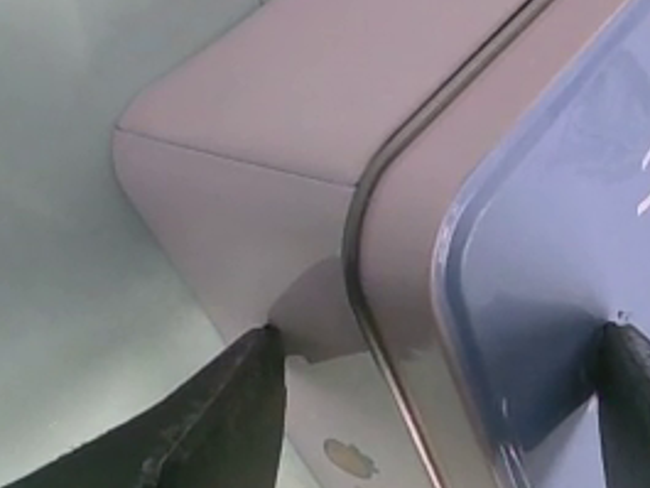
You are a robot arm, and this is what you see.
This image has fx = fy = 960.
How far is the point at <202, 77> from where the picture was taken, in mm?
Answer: About 146 mm.
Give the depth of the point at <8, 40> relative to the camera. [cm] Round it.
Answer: About 13 cm.
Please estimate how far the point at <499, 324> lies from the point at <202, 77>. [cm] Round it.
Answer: About 6 cm.
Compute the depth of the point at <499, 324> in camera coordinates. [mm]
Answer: About 120 mm.
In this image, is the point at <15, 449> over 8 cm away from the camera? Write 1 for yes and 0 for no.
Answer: 1
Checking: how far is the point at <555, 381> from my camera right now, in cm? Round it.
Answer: About 13 cm.
